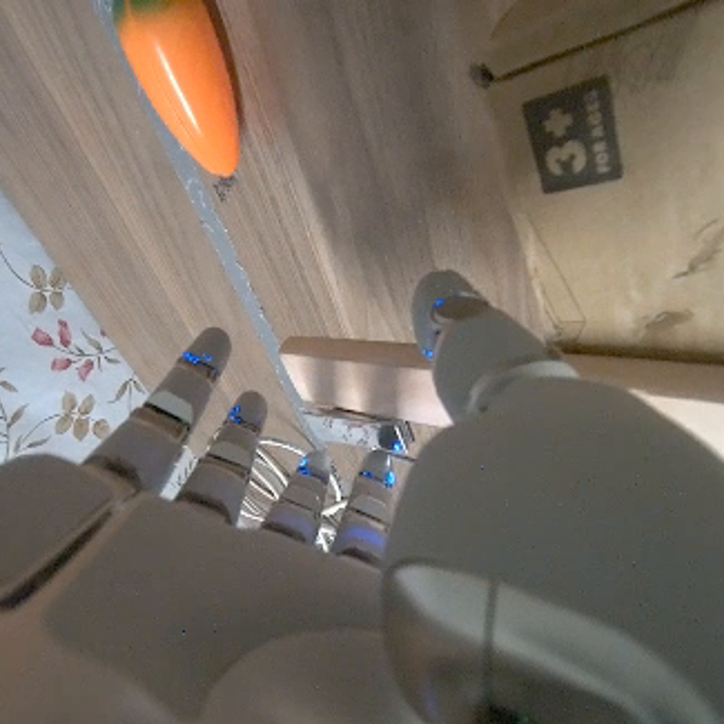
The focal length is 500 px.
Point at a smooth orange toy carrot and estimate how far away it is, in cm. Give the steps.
Location: (163, 32)
Edge pixels: (147, 97), (229, 68)
Size in pixels = √((229 − 147)² + (97 − 68)²) = 87 px
Real size ≈ 3.6 cm
Depth = focal length × real size ÷ size in pixels = 500 × 3.6 ÷ 87 = 20.7 cm
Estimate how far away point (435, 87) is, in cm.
17.9
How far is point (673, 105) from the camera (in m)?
0.095
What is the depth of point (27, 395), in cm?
49.9
